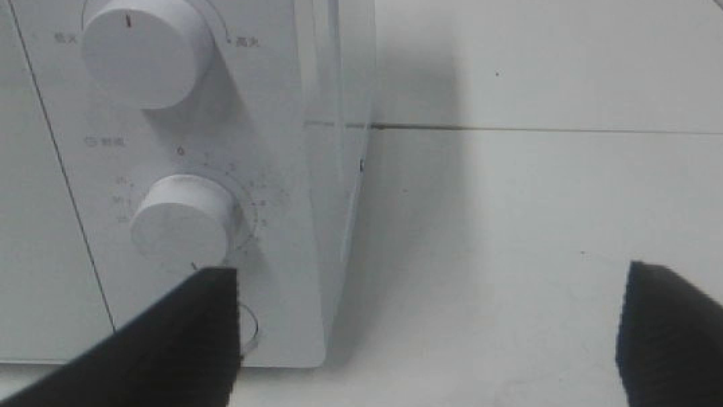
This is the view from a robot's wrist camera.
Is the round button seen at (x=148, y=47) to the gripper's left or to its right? From what I can see, left.
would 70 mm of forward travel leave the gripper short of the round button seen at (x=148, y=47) Yes.
